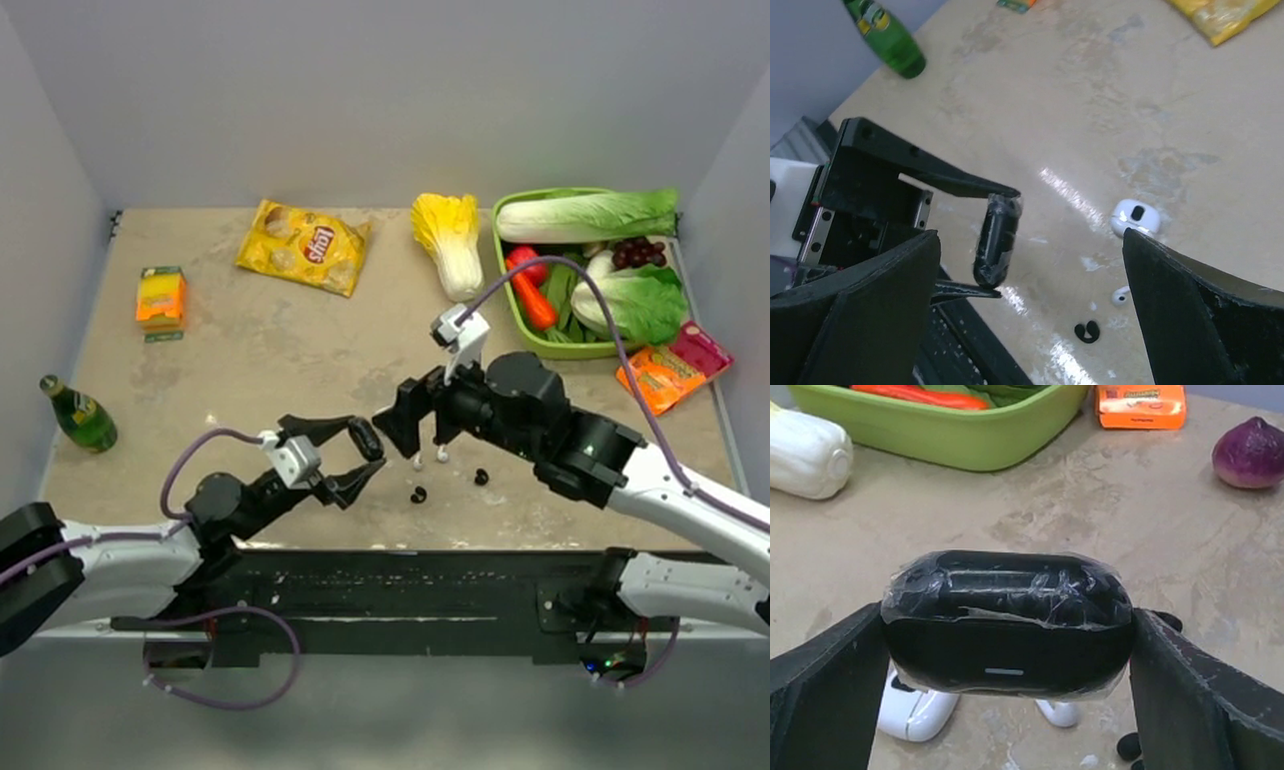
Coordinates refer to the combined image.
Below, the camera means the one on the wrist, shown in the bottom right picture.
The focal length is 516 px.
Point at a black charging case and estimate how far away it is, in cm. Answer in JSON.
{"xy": [1006, 622], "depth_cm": 12.6}
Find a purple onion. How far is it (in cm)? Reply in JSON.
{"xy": [1254, 452], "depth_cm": 46.7}
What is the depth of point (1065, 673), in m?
0.130
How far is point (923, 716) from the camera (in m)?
0.292
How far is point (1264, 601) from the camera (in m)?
0.383
